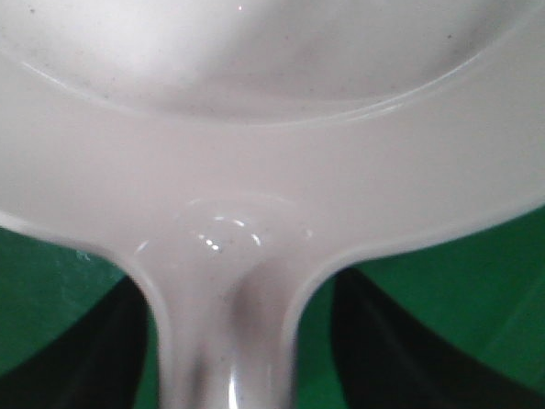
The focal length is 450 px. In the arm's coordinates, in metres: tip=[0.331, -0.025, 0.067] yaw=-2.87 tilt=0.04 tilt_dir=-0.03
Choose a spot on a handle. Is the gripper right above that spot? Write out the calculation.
Handle: pixel (224, 356)
Where the gripper would land: (241, 302)
Offset right in the picture ~ -0.003 m
Offset up in the picture ~ 0.004 m
Picture right, in the arm's axes = (cos(yaw), sin(yaw)) = (cos(-2.87), sin(-2.87)) = (-0.963, -0.268)
Picture up, in the arm's axes = (-sin(yaw), cos(yaw)) = (0.268, -0.963)
Move = offset right * picture right + offset up * picture up = -0.003 * (-0.963, -0.268) + 0.004 * (0.268, -0.963) = (0.004, -0.003) m
Target = tip + move = (0.331, -0.025) + (0.004, -0.003) = (0.335, -0.028) m
Distance to move = sqrt(0.004**2 + (-0.003)**2) = 0.005 m
Lined up (within 0.02 m)? 0.005 < 0.02, so yes
